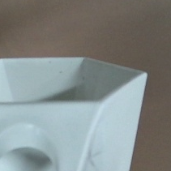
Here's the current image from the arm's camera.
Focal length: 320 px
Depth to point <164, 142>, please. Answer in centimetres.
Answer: About 41.5 cm.
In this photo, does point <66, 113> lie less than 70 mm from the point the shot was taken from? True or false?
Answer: False.
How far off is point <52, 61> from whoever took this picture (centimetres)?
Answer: About 17.4 cm.
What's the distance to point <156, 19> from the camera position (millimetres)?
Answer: About 379 mm.
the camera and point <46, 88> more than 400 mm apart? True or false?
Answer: False.
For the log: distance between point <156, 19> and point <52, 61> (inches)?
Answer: About 9.3 in.
